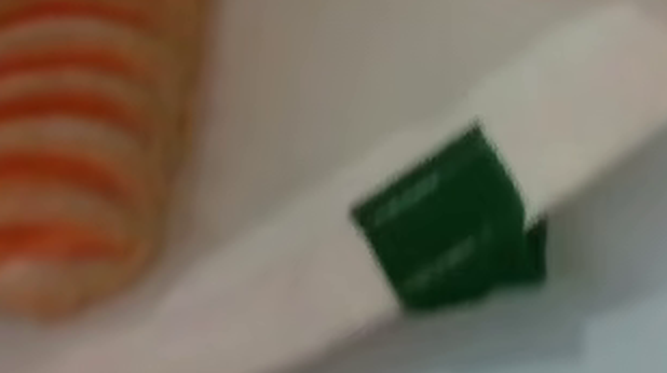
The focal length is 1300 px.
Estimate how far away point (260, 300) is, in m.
0.329
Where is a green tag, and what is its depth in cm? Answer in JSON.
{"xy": [452, 218], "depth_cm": 31.0}
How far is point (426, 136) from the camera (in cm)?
34.9
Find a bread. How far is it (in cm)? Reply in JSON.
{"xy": [65, 91], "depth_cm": 34.2}
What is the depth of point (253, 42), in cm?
38.3
